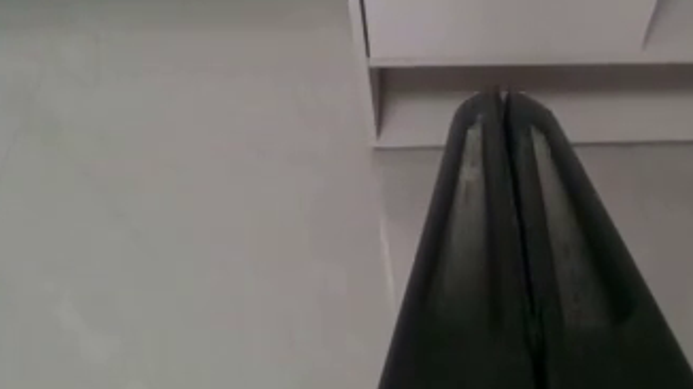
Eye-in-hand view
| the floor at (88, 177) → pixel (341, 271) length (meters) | 0.24 |
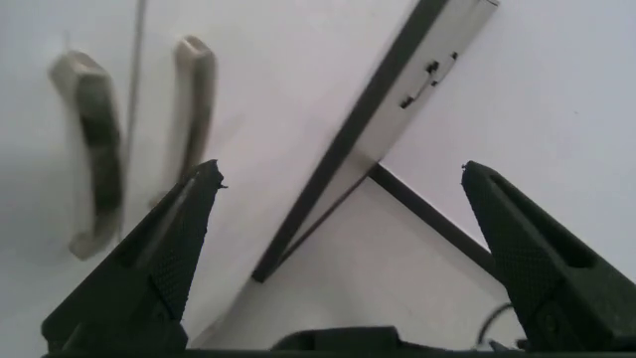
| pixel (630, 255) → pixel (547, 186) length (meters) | 0.29 |
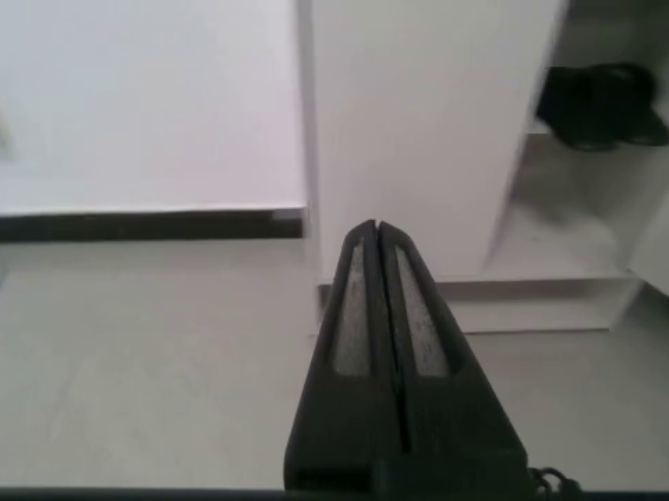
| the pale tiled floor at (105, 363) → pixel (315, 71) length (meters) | 0.48 |
